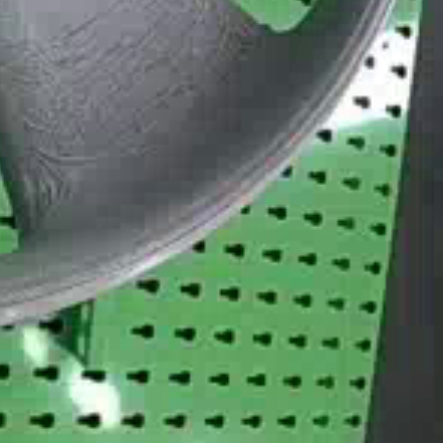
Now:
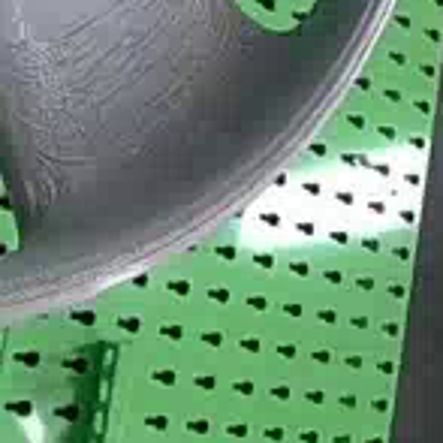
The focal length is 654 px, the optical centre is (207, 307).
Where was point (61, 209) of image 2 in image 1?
moved
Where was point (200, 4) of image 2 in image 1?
moved
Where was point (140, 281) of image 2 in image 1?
hidden
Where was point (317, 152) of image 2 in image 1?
hidden
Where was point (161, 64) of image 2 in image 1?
moved
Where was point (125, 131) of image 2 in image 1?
moved
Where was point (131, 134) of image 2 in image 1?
moved
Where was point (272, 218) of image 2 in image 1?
hidden
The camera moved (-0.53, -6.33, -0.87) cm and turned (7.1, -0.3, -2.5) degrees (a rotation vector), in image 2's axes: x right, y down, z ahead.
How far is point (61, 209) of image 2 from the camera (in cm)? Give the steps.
In image 1: it moved, so can't triangulate
Depth ≈ 14.6 cm
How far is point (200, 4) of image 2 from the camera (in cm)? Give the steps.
In image 1: it moved, so can't triangulate
Depth ≈ 15.9 cm
